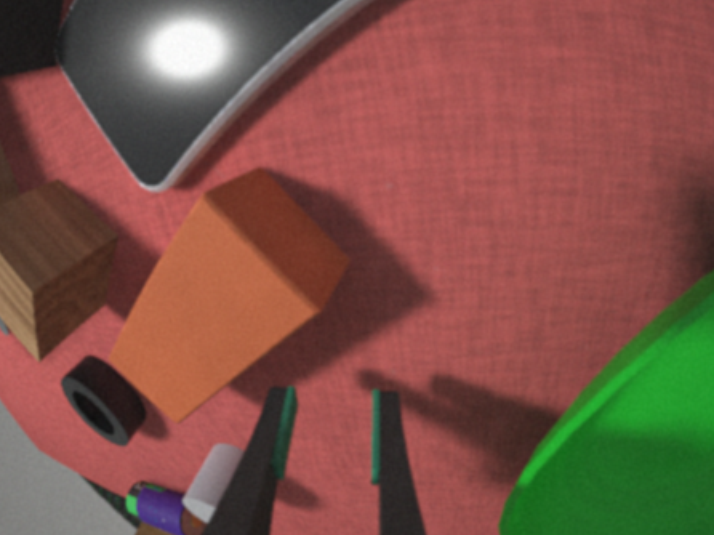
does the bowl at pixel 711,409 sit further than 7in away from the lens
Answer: no
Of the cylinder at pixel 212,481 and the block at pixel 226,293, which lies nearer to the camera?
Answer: the block
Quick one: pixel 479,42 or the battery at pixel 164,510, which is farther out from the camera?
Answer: the battery at pixel 164,510
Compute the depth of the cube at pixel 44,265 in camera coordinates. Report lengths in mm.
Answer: ~85mm
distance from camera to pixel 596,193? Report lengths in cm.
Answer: ~7.3cm
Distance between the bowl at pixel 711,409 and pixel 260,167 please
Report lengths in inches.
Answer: ~6.9in
